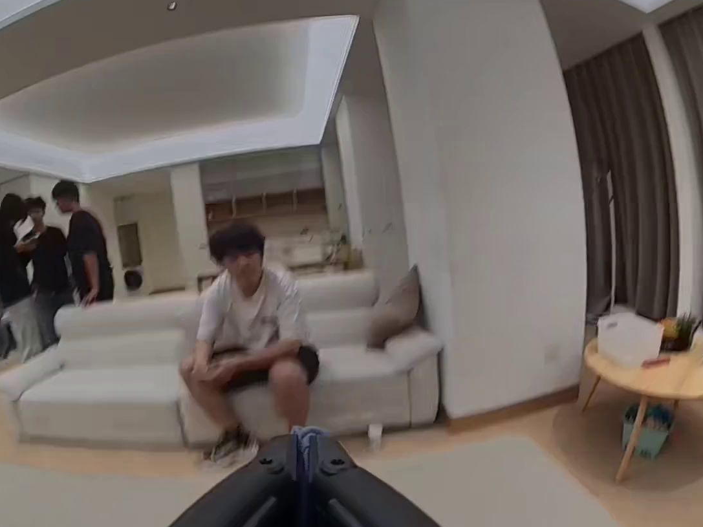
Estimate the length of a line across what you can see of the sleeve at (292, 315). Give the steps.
Real span ≈ 27.1 cm
Opposite edges: (289, 276), (294, 340)
Span in pixels = √((294 − 289)² + (340 − 276)²) = 64 px
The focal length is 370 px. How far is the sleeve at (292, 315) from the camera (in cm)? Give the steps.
Depth = focal length × real span / span in pixels = 370 × 27.1 / 64 = 156.7 cm
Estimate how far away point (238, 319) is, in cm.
167.0
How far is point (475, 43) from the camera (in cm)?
134.9
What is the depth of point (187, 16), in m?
1.648
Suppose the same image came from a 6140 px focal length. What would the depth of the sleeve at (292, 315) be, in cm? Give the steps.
Depth = focal length × real span / span in pixels = 6140 × 27.1 / 64 = 2599.9 cm
